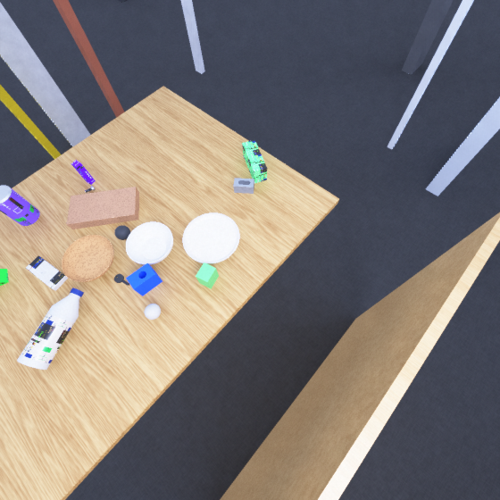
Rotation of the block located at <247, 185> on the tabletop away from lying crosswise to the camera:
6°
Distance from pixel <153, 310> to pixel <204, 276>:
153 mm
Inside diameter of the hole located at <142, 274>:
20 mm
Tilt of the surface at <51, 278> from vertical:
90°
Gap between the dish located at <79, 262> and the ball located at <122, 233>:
21 mm
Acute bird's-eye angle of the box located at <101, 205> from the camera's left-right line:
8°
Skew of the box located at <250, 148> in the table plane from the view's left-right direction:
73°
